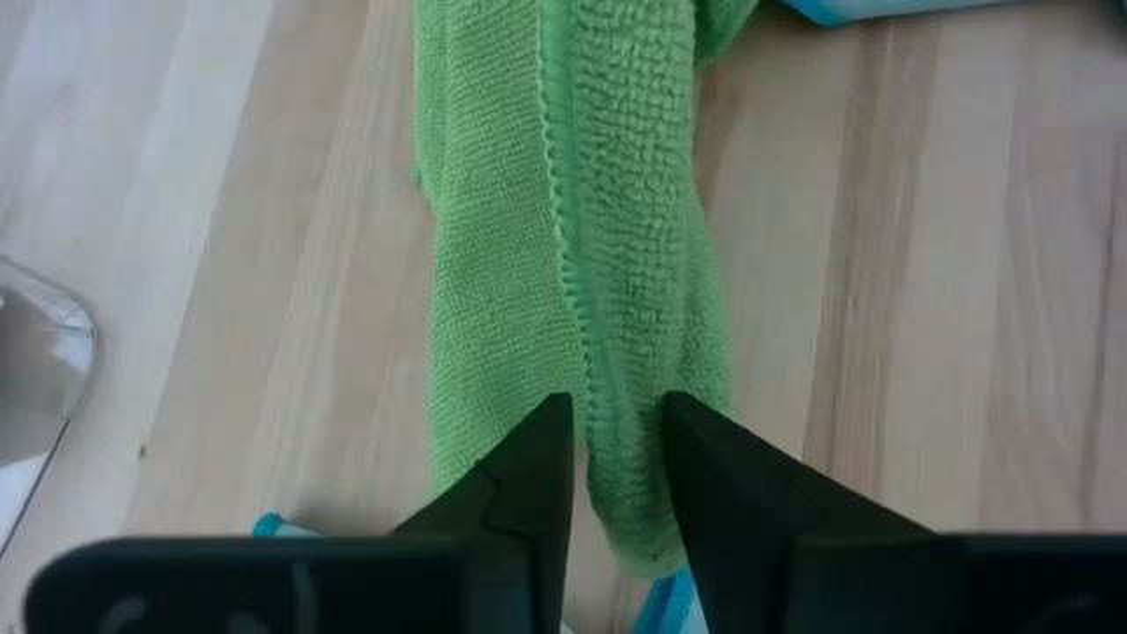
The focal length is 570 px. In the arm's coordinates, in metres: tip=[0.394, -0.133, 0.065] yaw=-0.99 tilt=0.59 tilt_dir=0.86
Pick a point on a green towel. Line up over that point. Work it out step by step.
Green towel: pixel (581, 309)
Spot straight below the gripper: (620, 421)
Gap right in the image: about -0.005 m
Gap up in the image: about 0.019 m
Image right, in the arm's axes = (cos(yaw), sin(yaw)) = (cos(-0.99), sin(-0.99)) = (0.549, -0.836)
Image up, in the arm's axes = (-sin(yaw), cos(yaw)) = (0.836, 0.549)
Move = gap right * image right + gap up * image up = -0.005 * (0.549, -0.836) + 0.019 * (0.836, 0.549) = (0.013, 0.015) m
Target = tip + move = (0.394, -0.133) + (0.013, 0.015) = (0.407, -0.118) m
Length of the move = sqrt(0.013^2 + 0.015^2) = 0.01985 m
Lined up to begin with (within 0.02 m)? 0.01985 < 0.02, so yes
